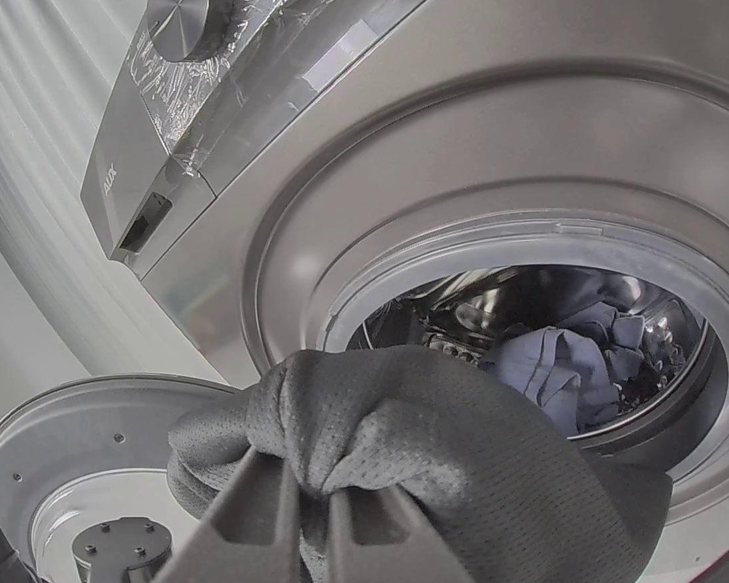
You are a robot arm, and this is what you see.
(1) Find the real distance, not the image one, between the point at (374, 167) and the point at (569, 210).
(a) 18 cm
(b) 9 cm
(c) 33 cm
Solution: (b)
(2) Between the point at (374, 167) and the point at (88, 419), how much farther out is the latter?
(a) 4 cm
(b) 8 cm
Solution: (b)
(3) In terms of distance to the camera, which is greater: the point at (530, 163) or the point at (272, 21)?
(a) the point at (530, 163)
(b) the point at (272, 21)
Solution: (a)
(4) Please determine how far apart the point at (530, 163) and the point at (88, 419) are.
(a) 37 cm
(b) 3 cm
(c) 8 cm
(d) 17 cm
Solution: (a)
